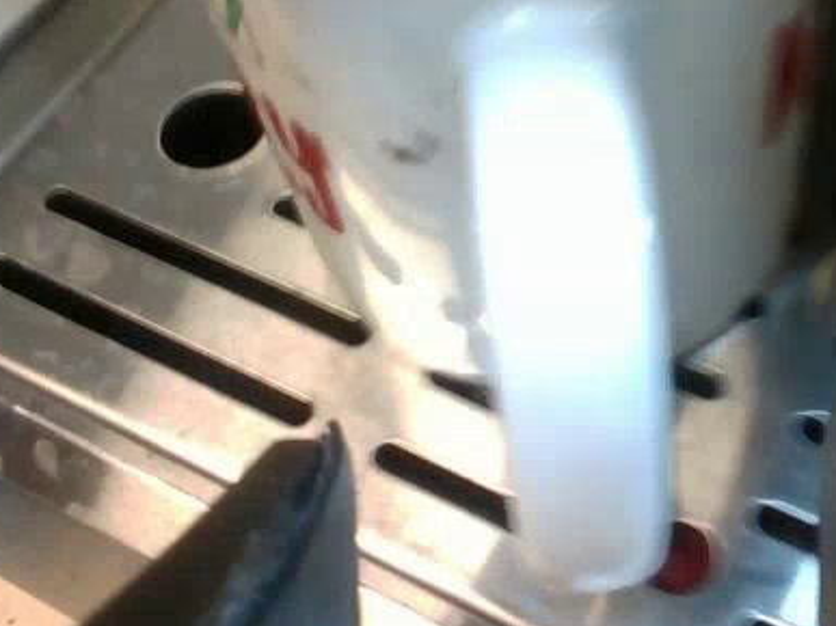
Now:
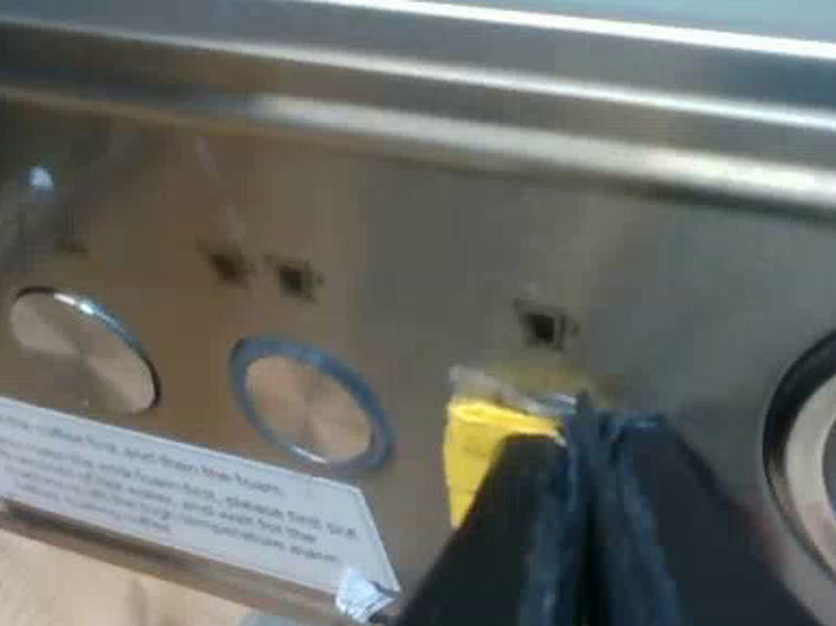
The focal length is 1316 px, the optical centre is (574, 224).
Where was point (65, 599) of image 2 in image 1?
out of view
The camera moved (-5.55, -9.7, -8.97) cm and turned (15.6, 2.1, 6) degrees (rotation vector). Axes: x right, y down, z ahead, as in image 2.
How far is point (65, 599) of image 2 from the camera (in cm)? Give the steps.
Match in image 1: out of view, so can't triangulate
Depth by eye ≈ 47.9 cm
